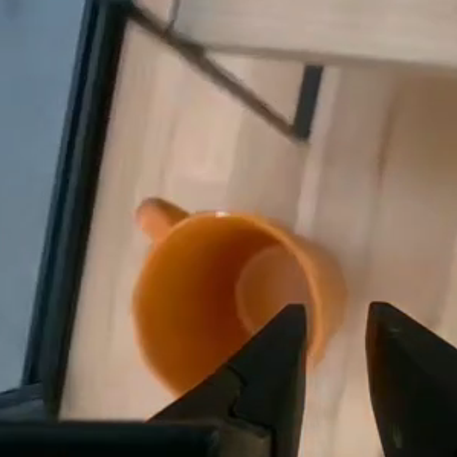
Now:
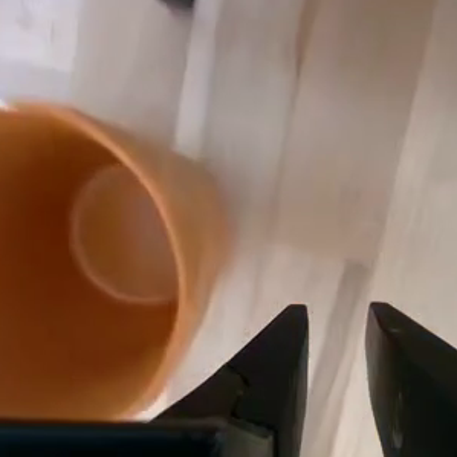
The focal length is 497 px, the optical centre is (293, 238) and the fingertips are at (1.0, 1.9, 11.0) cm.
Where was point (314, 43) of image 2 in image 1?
[391, 161]
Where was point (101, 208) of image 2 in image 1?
[258, 277]
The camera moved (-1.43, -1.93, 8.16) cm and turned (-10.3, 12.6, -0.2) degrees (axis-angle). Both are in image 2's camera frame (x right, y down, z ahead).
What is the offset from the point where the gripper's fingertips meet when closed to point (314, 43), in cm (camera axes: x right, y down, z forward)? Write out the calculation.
Same point in image 1: (391, 161)
Lens distortion: small
Without the rotation = (391, 161) rotated by (10.3, -12.6, 0.2) degrees = (282, 68)
Disparity in x = 282 - 314 = -32 px
Pixels from centre = 282 - 293 = -11 px
Depth = (focal length * move right - pixels from centre * move ahead) / disparity = (497 * (-1.43) - (-11) * 8.16) / (-32) = (-710.71 - (-89.76)) / (-32) = -620.95 / (-32) = 19.4 cm
Right of the camera = (x - centre x) * depth / focal length = (314 - 293) * 19.4 / 497 = 0.8 cm
Down from the camera = (y - centre y) * depth / focal length = (43 - 238) * 19.4 / 497 = -7.6 cm
Offset = (right, down, depth) - fingertips = (0.8, -7.6, 19.4) - (1.0, 1.9, 11.0) = (-0.2, -9.5, 8.4) cm
Between the fingers? no
